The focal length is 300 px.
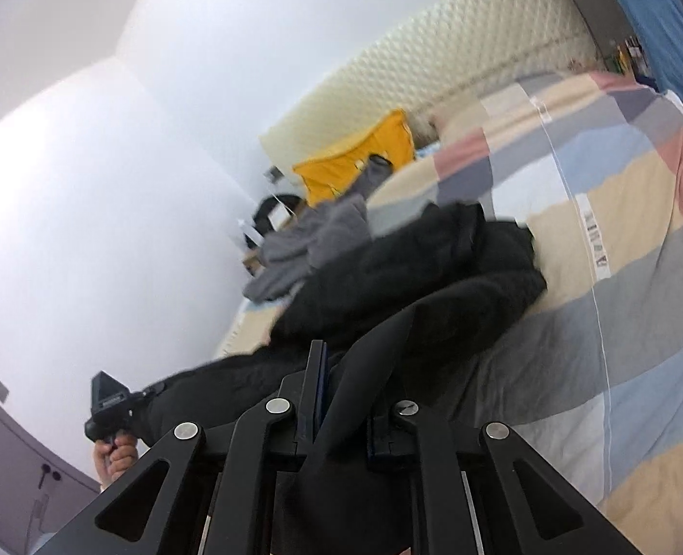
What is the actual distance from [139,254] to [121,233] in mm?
161

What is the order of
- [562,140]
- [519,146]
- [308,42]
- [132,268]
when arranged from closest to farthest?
[562,140], [519,146], [308,42], [132,268]

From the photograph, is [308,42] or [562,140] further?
[308,42]

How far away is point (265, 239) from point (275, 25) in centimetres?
111.5

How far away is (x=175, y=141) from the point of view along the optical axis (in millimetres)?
1625

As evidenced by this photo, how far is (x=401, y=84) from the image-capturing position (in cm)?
107.3

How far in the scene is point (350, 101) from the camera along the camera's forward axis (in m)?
1.212

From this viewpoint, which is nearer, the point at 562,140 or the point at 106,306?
the point at 562,140

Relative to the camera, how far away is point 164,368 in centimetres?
131.5

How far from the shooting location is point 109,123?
1.256m

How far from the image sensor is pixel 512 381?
30.5 centimetres

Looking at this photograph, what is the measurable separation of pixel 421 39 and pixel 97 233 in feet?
5.915

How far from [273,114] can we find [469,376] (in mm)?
1639

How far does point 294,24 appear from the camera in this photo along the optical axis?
104.3 cm

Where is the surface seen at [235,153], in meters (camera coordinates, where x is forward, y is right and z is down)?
(1.760, -0.700, -0.821)

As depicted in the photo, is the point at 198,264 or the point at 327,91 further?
the point at 198,264

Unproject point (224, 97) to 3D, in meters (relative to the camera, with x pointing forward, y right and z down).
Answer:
(1.470, -0.710, -1.091)

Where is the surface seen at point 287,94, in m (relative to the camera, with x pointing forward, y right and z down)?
(1.353, -0.284, -0.974)

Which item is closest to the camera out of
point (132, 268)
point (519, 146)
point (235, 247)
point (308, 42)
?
point (519, 146)

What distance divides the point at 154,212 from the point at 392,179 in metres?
1.357

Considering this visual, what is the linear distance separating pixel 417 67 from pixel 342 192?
2.146 feet

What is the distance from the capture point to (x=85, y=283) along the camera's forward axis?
1.077 metres

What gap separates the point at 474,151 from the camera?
0.770m
